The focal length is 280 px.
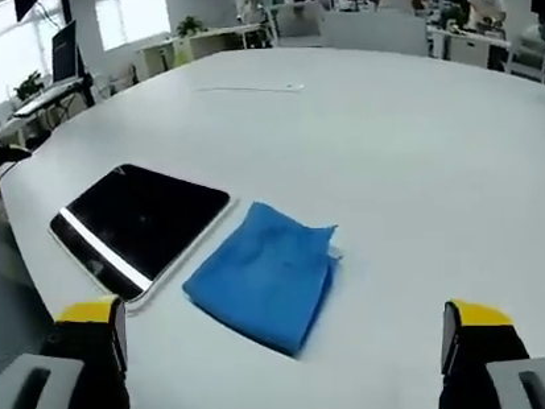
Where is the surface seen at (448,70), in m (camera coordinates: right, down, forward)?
(0.566, -0.414, 0.682)

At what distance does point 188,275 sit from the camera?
0.723 feet

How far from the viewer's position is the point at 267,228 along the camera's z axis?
22.8 centimetres

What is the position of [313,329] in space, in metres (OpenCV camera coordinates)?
(0.028, 0.086, 0.176)

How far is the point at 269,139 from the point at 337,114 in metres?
0.140

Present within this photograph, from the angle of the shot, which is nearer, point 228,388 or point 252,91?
point 228,388

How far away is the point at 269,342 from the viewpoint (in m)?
0.165

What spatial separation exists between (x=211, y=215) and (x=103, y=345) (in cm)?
20.3

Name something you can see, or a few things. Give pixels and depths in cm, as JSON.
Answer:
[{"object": "folded blue cloth", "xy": [264, 275], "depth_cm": 20.0}]

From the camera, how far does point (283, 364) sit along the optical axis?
158mm

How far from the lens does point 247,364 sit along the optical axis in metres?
0.160

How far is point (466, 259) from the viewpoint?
194mm

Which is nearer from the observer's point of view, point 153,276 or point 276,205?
point 153,276

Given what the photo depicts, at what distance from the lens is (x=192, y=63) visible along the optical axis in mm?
1082

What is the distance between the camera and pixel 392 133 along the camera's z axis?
37.5cm

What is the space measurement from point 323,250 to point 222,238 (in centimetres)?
9.4

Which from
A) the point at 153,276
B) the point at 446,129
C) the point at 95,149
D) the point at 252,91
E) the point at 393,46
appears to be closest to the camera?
the point at 153,276

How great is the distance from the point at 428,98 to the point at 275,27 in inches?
76.04
